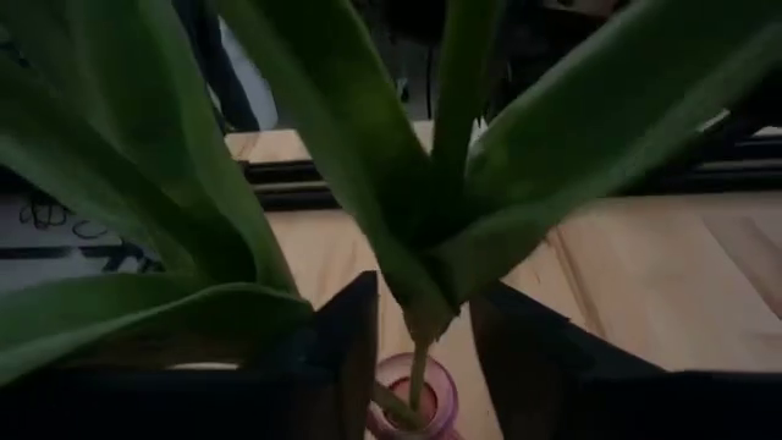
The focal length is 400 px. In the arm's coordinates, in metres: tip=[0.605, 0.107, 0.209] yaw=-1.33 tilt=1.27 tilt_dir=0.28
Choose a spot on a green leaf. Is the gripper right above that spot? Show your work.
Green leaf: at (61, 315)
Spot straight below the gripper: (430, 292)
Gap right in the image ≈ -0.069 m
Gap up in the image ≈ -0.028 m
Image right, in the arm's axes = (cos(yaw), sin(yaw)) = (cos(-1.33), sin(-1.33)) = (0.238, -0.971)
Image up, in the arm's axes = (-sin(yaw), cos(yaw)) = (0.971, 0.238)
Move = gap right * image right + gap up * image up = -0.069 * (0.238, -0.971) + (-0.028) * (0.971, 0.238) = (-0.044, 0.060) m
New position = tip + move = (0.605, 0.107) + (-0.044, 0.060) = (0.561, 0.167) m
Distance to move = sqrt((-0.044)^2 + 0.060^2) = 0.074 m
Lined up (within 0.02 m)? 0.074 >= 0.02, so no
